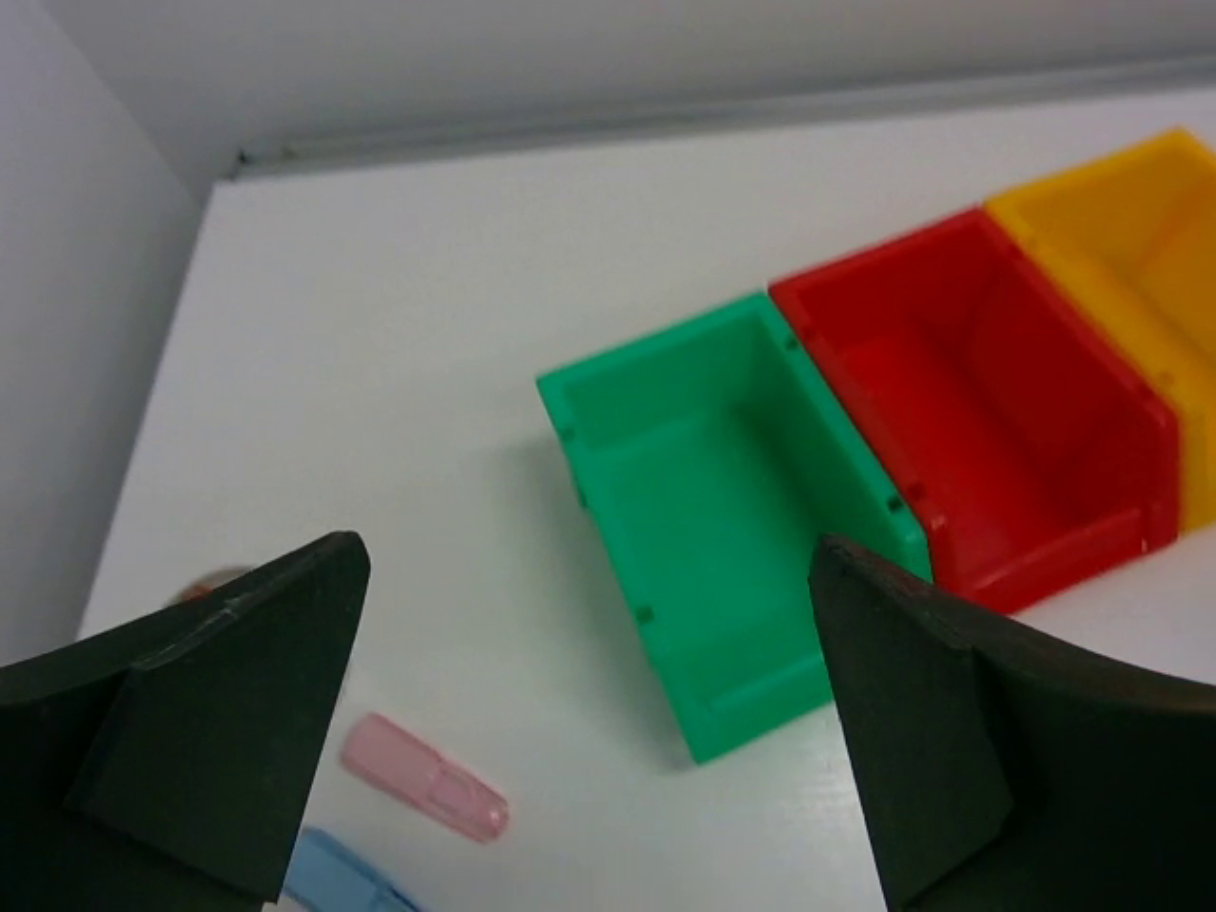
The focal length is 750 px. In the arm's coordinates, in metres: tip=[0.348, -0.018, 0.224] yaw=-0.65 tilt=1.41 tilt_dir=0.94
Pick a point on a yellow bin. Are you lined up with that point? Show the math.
Yellow bin: at (1121, 227)
Where the gripper would land, going straight down: (650, 739)
Error right in the picture ≈ 0.276 m
Error up in the picture ≈ 0.262 m
Picture right, in the arm's axes = (cos(yaw), sin(yaw)) = (cos(-0.65), sin(-0.65)) = (0.796, -0.605)
Picture up, in the arm's axes = (-sin(yaw), cos(yaw)) = (0.605, 0.796)
Move = error right * picture right + error up * picture up = 0.276 * (0.796, -0.605) + 0.262 * (0.605, 0.796) = (0.378, 0.042) m
Target = tip + move = (0.348, -0.018) + (0.378, 0.042) = (0.726, 0.024) m
Distance to move = sqrt(0.378^2 + 0.042^2) = 0.380 m
Lined up (within 0.02 m)? 0.380 >= 0.02, so no
